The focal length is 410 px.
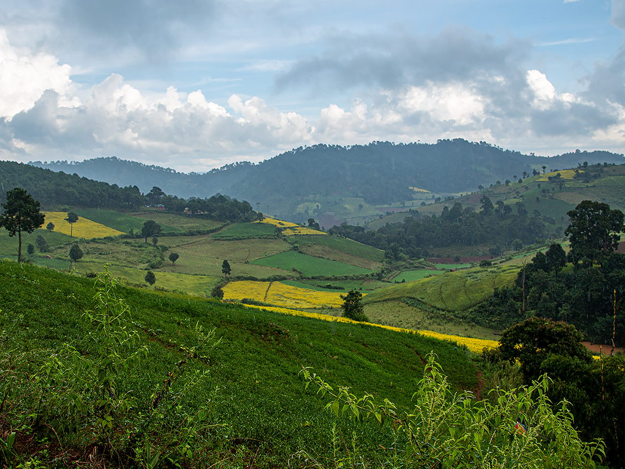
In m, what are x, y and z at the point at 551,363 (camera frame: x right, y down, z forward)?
(11.86, 6.46, 22.52)

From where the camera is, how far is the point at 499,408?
4.44 meters

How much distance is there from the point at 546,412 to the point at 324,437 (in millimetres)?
5882

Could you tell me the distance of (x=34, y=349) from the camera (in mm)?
9076

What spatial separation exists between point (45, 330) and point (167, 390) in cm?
802

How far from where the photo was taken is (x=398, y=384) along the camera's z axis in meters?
19.7

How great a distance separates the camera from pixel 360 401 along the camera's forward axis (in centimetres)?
409

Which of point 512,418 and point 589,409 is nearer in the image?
point 512,418

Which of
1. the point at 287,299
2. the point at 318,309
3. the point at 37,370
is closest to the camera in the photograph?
the point at 37,370

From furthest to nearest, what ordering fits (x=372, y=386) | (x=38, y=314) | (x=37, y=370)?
(x=372, y=386) → (x=38, y=314) → (x=37, y=370)

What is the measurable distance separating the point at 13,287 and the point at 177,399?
11.8m

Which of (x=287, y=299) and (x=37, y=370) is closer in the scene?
(x=37, y=370)

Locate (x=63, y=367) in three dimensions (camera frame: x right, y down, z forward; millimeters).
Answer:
(-3369, 1795, 5293)

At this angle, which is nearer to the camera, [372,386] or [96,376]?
[96,376]

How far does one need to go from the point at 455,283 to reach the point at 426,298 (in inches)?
367

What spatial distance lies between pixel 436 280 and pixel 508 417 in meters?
80.8

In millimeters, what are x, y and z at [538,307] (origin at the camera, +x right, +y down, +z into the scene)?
(31903, 10403, 63576)

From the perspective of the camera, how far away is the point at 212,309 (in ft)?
70.3

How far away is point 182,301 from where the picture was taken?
21.3m

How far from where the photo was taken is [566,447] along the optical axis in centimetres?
404

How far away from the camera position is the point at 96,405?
4.65 metres

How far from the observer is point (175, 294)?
95.5ft

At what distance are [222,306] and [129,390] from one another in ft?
66.4
